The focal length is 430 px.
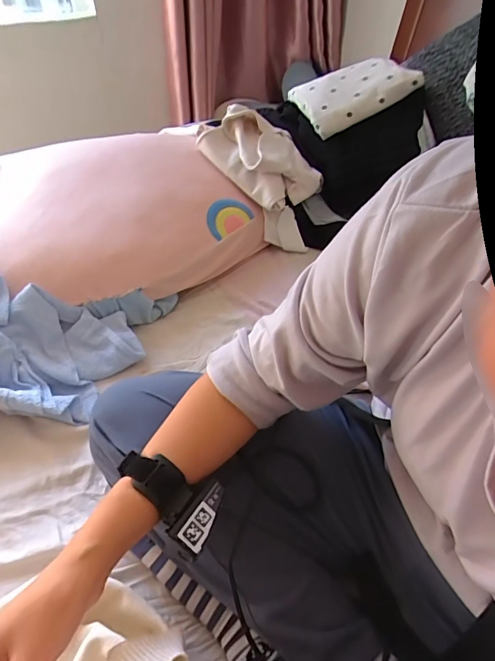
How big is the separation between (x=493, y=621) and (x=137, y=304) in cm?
60.5

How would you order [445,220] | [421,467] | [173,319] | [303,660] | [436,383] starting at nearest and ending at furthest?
1. [445,220]
2. [436,383]
3. [421,467]
4. [303,660]
5. [173,319]

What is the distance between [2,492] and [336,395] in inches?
17.12

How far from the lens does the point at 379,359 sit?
0.309 meters

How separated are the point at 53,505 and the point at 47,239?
405mm

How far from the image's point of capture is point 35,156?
35.13 inches

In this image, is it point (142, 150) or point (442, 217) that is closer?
point (442, 217)

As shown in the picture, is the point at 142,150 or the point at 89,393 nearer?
the point at 89,393

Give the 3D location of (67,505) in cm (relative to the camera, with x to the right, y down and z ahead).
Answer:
(-22.5, 21.8, 53.5)

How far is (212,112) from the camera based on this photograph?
171.9 cm

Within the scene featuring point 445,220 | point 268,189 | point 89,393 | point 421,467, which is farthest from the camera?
point 268,189

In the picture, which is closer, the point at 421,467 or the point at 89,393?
the point at 421,467

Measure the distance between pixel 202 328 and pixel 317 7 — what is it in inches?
59.78

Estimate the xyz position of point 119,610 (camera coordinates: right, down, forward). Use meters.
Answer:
(-0.133, 0.290, 0.444)

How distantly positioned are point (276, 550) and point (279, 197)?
63.3 centimetres

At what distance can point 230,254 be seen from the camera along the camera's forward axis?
0.813m

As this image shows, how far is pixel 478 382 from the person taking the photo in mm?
261

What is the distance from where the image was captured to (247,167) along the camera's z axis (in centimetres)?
83.3

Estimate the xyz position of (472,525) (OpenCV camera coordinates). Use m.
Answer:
(0.157, 0.136, 0.299)

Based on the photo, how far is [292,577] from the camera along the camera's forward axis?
0.435 metres

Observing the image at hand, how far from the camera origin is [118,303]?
700mm

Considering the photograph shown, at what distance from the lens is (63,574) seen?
311 mm

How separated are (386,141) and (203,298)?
0.501 m
